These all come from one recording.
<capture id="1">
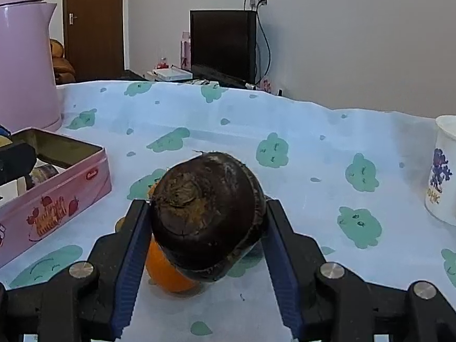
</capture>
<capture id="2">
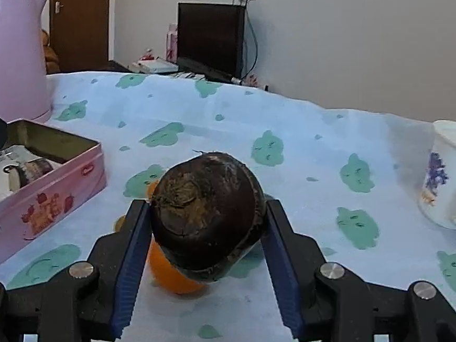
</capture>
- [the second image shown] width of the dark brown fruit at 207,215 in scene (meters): 0.043
